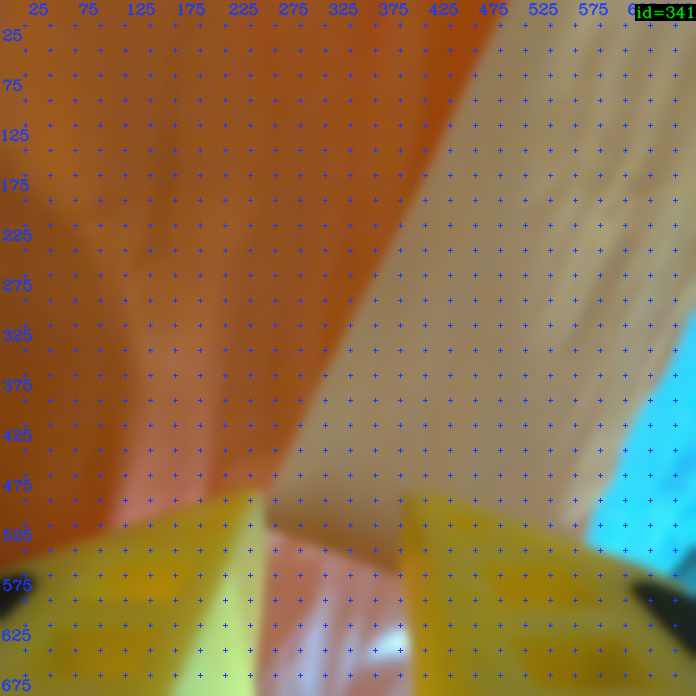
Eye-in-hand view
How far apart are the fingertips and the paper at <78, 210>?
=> The gap is 6.1 centimeters.
